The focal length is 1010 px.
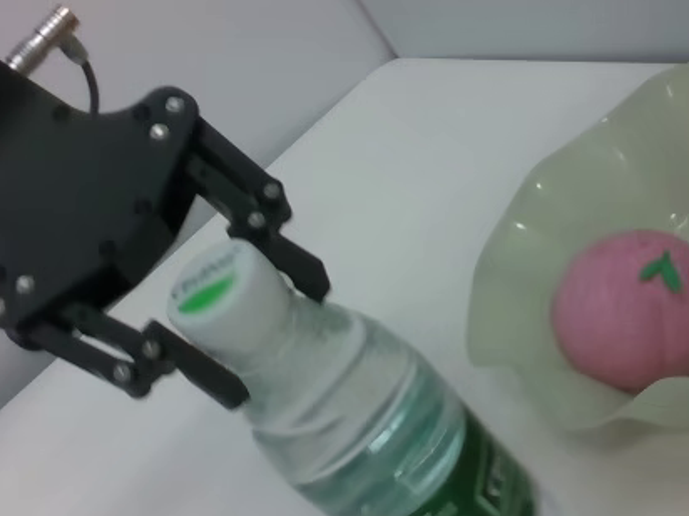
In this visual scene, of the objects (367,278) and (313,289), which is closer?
(313,289)

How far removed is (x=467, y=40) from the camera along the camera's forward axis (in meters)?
0.78

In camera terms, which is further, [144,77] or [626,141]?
[144,77]

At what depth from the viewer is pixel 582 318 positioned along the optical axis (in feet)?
1.28

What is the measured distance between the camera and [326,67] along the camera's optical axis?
881 millimetres

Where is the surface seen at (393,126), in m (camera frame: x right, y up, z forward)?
(0.038, 0.101, 0.780)

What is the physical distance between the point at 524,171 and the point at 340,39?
12.64 inches

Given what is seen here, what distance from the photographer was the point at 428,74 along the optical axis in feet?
2.69

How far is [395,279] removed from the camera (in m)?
0.60

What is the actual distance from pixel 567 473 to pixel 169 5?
555 mm

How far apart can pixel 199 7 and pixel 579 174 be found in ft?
1.48

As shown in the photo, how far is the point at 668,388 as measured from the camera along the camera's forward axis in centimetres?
32.0

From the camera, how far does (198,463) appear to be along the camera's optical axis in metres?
0.58

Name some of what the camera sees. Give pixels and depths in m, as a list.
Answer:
- pink peach [643,309]: 0.377 m

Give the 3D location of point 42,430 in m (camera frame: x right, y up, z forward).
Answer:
(-0.215, -0.123, 0.731)

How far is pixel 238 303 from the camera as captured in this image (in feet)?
1.04

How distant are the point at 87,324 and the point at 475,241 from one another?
31.0 centimetres

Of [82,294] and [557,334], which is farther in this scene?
[557,334]
